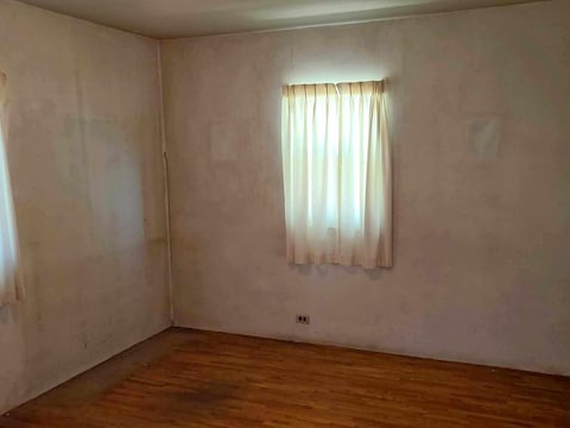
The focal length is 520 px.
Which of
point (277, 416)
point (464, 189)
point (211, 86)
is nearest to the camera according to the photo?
point (277, 416)

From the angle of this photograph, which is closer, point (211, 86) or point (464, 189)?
point (464, 189)

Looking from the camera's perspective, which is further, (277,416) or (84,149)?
(84,149)

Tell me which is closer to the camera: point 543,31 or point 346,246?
point 543,31

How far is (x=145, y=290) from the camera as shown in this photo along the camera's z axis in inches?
190

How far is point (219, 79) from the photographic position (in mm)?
4677

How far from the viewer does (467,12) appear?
3.81 m

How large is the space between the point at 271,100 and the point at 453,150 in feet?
5.24

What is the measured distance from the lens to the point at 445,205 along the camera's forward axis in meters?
4.03

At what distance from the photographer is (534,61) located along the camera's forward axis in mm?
3669

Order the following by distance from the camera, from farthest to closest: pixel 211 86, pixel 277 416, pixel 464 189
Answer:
pixel 211 86 > pixel 464 189 > pixel 277 416

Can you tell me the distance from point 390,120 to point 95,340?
297cm

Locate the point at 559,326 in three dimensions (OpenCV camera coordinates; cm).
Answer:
(204, 83, 380)

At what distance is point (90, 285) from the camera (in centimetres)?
417

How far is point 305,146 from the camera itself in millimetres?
4290

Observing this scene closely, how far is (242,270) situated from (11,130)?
7.42 feet

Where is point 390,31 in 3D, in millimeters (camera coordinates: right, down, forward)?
(826, -1432, 4050)

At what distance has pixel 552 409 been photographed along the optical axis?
131 inches

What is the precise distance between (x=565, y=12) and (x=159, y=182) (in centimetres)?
360

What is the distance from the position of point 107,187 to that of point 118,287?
865 millimetres

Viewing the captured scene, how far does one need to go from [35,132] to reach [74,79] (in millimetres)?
562

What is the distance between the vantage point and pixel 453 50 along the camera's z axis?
12.7ft

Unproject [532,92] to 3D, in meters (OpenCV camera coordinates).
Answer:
(1.79, -0.88, 3.70)
